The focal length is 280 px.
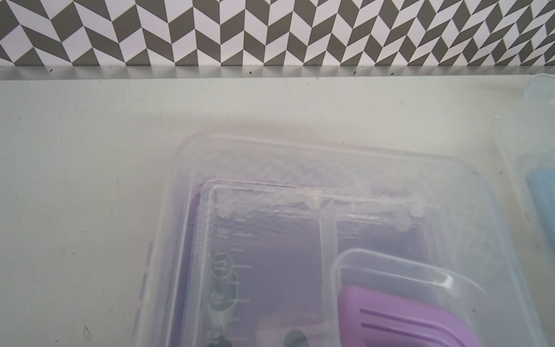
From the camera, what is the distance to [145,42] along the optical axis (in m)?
0.30

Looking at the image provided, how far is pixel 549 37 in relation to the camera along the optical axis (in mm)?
438

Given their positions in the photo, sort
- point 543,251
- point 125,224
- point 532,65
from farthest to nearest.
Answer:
point 532,65
point 543,251
point 125,224

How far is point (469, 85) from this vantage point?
420 mm

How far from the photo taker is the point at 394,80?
39.0 centimetres

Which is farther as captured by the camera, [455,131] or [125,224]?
[455,131]

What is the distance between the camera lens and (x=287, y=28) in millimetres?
327

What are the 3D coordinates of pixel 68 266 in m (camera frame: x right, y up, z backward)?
(-0.150, -0.063, -0.189)

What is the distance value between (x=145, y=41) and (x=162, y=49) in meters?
0.02

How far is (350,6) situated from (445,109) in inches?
6.78

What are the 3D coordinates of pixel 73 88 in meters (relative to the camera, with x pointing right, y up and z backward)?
(-0.206, 0.080, -0.279)

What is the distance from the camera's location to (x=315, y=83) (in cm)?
35.7

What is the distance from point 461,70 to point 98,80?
0.47 metres

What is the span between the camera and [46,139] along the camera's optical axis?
0.24 metres

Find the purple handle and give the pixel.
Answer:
(410, 327)

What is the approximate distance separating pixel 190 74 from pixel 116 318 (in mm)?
245

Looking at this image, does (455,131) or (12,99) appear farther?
(455,131)

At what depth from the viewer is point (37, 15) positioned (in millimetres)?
255
